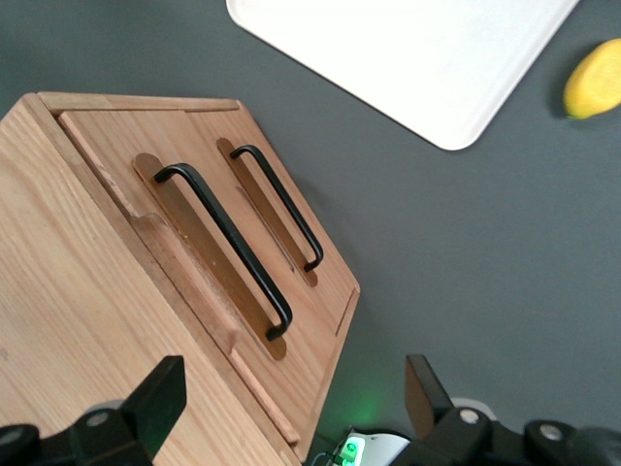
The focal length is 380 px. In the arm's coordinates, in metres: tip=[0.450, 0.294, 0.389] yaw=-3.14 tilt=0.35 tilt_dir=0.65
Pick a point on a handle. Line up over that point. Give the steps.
Handle: pixel (186, 170)
Going straight down, the gripper lands at: (388, 177)
Error right in the picture: about -0.130 m
Error up in the picture: about 0.054 m
Picture right, in the arm's axes = (cos(yaw), sin(yaw)) = (cos(-3.14), sin(-3.14)) = (-1.000, -0.002)
Picture up, in the arm's axes = (-sin(yaw), cos(yaw)) = (0.002, -1.000)
Move = error right * picture right + error up * picture up = -0.130 * (-1.000, -0.002) + 0.054 * (0.002, -1.000) = (0.130, -0.054) m
Target = tip + move = (0.450, 0.294) + (0.130, -0.054) = (0.580, 0.240) m
Length of the move = sqrt(0.130^2 + (-0.054)^2) = 0.141 m
Lined up already (within 0.02 m)? 0.141 >= 0.02, so no
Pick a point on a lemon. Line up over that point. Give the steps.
Lemon: pixel (592, 92)
Going straight down, the gripper lands at: (388, 177)
Error right in the picture: about 0.215 m
Error up in the picture: about 0.106 m
Picture right, in the arm's axes = (cos(yaw), sin(yaw)) = (cos(-3.14), sin(-3.14)) = (-1.000, -0.002)
Picture up, in the arm's axes = (-sin(yaw), cos(yaw)) = (0.002, -1.000)
Move = error right * picture right + error up * picture up = 0.215 * (-1.000, -0.002) + 0.106 * (0.002, -1.000) = (-0.215, -0.106) m
Target = tip + move = (0.450, 0.294) + (-0.215, -0.106) = (0.235, 0.188) m
Length of the move = sqrt((-0.215)^2 + (-0.106)^2) = 0.240 m
Lined up already (within 0.02 m)? 0.240 >= 0.02, so no
